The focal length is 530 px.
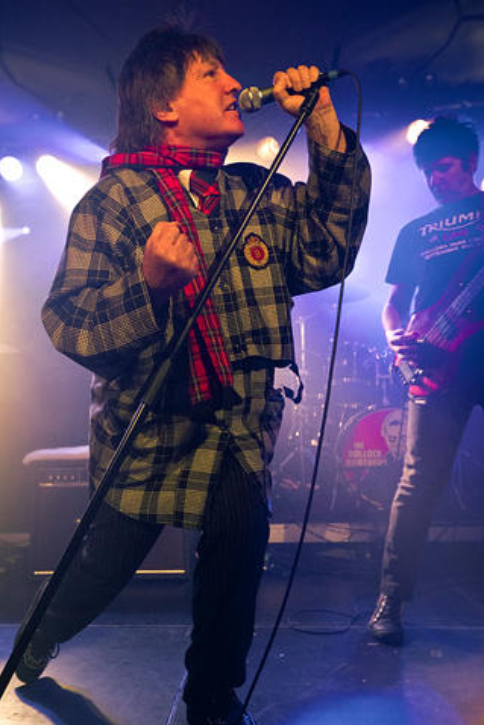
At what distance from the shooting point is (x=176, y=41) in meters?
1.72

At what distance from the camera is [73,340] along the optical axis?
4.20ft

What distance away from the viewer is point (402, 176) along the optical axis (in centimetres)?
551

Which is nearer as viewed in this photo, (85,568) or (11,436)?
(85,568)

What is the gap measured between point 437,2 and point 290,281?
3.29m

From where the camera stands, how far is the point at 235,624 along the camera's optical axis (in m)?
1.40

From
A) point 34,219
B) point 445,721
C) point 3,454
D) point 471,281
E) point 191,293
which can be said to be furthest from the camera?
point 34,219

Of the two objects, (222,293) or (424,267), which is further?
(424,267)

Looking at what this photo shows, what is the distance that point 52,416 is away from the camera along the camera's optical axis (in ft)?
16.0

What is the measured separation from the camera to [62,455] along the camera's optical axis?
3094mm

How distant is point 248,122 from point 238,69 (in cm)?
67

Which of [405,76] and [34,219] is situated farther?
[34,219]

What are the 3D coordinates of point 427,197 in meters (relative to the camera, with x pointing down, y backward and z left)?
(-1.69, -5.56, -1.89)

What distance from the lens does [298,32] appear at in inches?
156

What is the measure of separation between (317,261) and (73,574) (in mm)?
1146

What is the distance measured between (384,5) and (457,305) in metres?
2.49

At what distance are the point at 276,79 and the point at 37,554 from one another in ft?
9.01

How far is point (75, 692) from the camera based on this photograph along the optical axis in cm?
181

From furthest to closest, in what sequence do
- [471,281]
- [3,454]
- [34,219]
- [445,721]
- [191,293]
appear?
[34,219] > [3,454] > [471,281] > [445,721] > [191,293]

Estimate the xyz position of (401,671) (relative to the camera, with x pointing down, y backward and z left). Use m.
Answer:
(1.17, -2.04, -0.60)

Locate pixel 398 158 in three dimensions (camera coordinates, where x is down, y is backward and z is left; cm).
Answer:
(-205, -540, -155)

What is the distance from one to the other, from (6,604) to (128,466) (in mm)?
2031

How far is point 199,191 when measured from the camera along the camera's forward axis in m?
1.54
